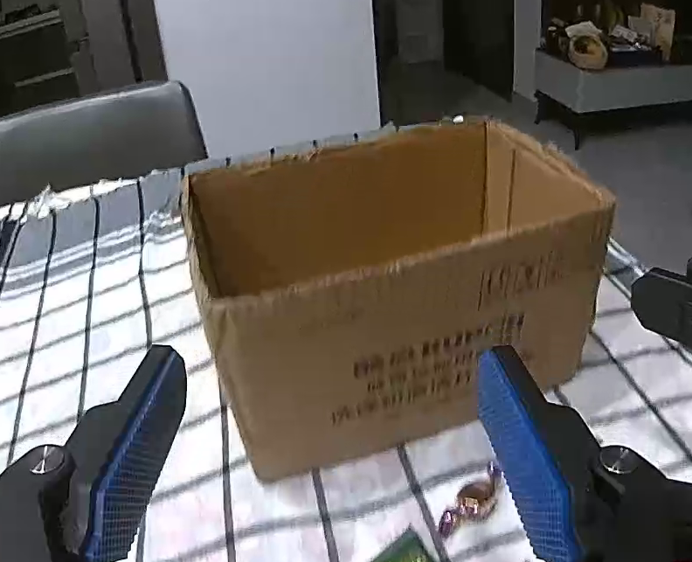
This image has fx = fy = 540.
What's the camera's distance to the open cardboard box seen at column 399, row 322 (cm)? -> 26.7 cm
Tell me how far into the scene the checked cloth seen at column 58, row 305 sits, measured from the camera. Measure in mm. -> 484 mm
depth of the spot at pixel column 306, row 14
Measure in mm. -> 1325 mm
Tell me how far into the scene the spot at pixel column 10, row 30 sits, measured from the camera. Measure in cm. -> 256.4 cm
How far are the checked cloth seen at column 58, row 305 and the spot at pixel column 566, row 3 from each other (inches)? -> 102.1 in
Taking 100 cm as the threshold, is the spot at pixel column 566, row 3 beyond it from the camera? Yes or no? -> yes
